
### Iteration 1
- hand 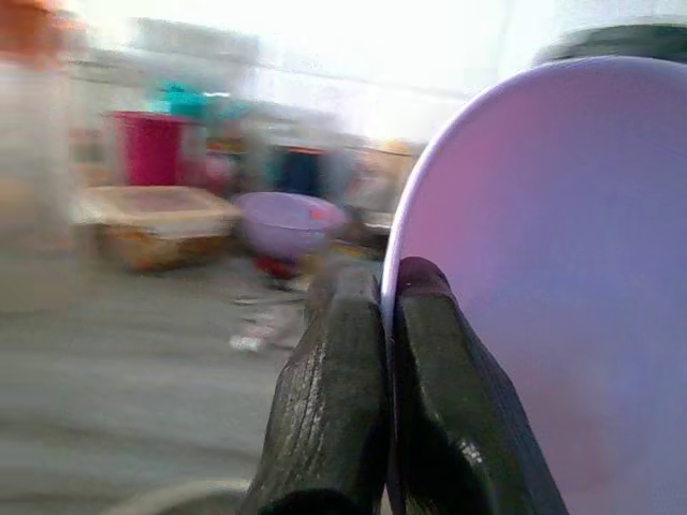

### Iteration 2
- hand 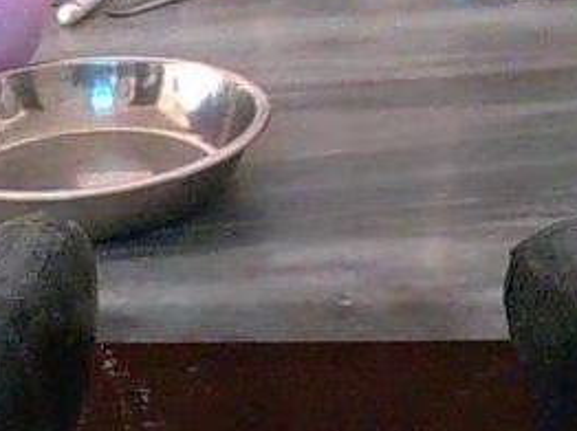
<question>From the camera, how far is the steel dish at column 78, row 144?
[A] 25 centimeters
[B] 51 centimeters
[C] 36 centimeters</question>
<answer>[C] 36 centimeters</answer>
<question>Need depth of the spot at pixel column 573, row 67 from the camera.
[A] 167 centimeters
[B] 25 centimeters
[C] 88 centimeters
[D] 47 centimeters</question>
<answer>[D] 47 centimeters</answer>
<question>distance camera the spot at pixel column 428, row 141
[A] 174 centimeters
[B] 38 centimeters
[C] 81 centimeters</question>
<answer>[B] 38 centimeters</answer>
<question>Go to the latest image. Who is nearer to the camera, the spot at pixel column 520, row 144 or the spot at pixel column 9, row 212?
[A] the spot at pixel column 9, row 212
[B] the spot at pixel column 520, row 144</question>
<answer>[A] the spot at pixel column 9, row 212</answer>
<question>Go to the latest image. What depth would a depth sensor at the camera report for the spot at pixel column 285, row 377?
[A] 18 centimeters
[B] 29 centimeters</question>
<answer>[B] 29 centimeters</answer>
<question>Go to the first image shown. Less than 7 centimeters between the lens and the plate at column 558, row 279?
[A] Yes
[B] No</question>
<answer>[B] No</answer>
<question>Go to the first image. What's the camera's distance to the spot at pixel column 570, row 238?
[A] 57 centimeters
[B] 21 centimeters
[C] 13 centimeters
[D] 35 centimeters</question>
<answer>[C] 13 centimeters</answer>
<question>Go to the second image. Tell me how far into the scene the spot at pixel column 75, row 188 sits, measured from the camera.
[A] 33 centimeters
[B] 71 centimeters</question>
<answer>[A] 33 centimeters</answer>
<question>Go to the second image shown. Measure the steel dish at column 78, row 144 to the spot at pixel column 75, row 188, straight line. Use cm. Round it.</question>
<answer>3 centimeters</answer>
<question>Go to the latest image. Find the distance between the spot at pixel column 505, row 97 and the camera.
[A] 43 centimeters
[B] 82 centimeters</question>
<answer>[A] 43 centimeters</answer>
